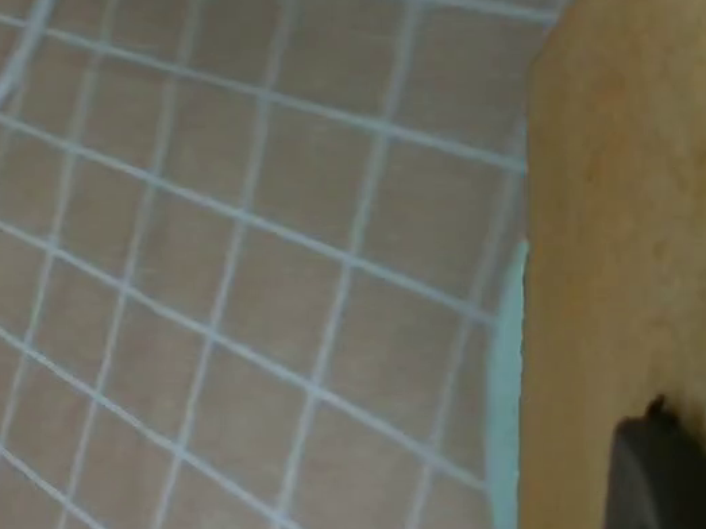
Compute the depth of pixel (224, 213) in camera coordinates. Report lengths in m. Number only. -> 0.405
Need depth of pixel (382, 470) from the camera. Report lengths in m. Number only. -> 0.346
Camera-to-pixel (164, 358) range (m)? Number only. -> 0.418
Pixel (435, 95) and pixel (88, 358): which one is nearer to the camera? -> pixel (435, 95)
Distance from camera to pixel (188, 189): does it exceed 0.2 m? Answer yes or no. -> Yes
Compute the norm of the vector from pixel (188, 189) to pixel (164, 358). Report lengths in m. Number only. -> 0.059
